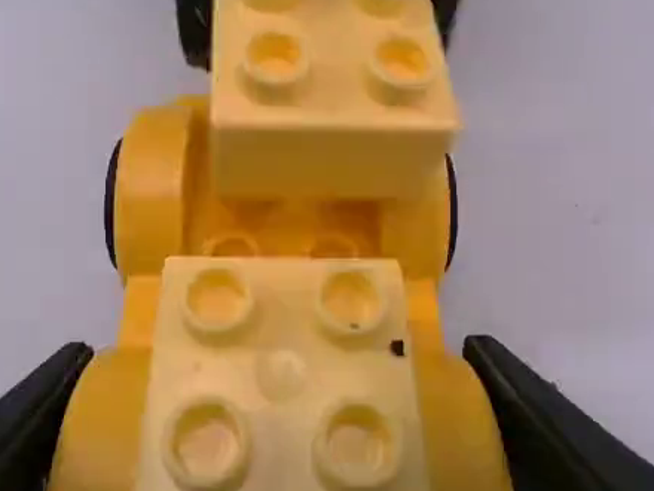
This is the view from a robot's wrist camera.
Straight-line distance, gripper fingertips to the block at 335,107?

47 mm from the fingertips.

